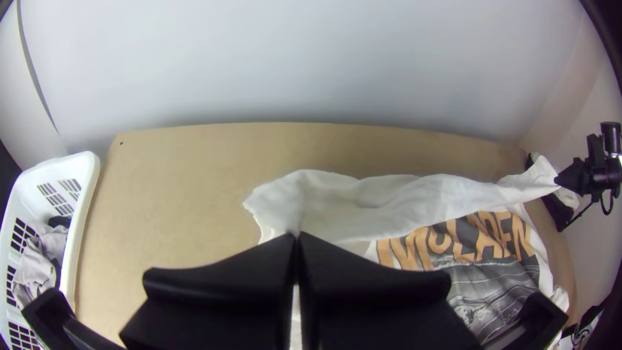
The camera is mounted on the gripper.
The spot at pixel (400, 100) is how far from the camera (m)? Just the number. 0.457
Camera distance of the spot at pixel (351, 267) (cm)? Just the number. 5.7
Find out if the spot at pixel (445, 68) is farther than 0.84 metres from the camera No
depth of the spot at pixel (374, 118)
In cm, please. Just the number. 49.5
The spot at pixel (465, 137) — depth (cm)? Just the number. 42.0
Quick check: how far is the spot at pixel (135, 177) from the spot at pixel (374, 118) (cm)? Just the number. 49.8
